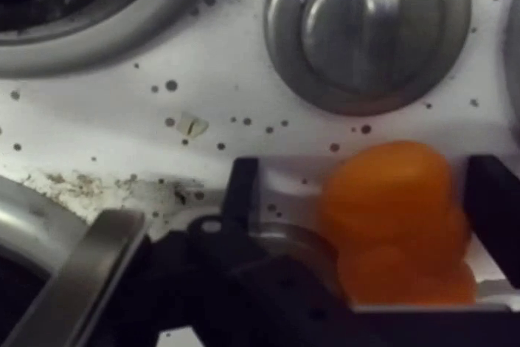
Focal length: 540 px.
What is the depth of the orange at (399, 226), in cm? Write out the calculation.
Actual span ~ 4.2 cm
Endpoints: (324, 237), (466, 218)
Span in the image = sqrt((466 - 324)**2 + (237 - 218)**2) = 143 px
Distance from the camera = focal length * actual span / span in the image = 540 * 4.2 / 143 = 15.9 cm
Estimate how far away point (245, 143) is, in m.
0.159
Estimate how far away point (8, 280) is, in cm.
16.0
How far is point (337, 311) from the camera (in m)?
0.086
